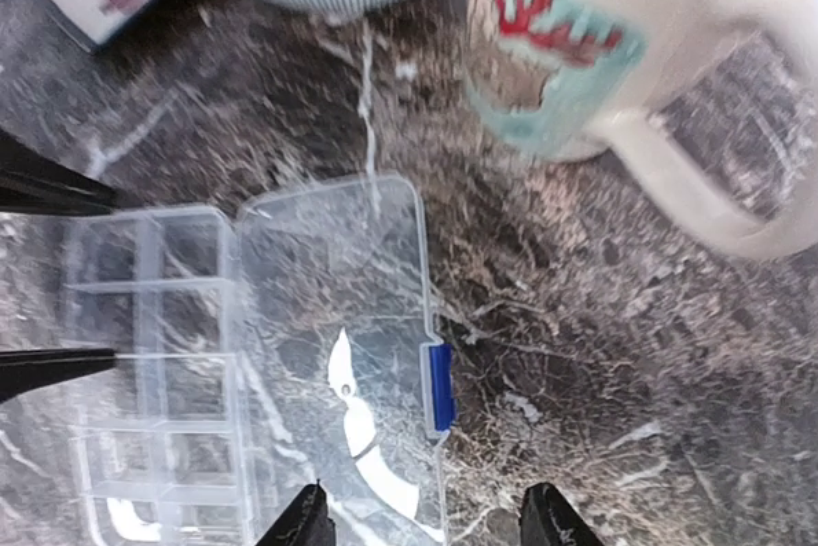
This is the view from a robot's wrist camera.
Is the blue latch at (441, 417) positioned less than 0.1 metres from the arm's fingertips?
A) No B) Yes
B
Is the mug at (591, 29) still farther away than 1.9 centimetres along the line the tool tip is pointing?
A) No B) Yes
B
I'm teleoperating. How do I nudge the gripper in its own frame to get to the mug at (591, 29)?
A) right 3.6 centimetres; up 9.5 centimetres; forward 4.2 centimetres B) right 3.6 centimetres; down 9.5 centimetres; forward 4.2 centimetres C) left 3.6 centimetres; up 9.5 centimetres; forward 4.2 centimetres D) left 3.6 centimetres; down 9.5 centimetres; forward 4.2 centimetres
A
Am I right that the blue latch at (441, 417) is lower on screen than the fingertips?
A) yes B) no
B
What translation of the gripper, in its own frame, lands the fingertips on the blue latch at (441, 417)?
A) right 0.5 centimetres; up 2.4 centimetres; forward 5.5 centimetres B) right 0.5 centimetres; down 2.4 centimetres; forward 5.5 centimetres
B
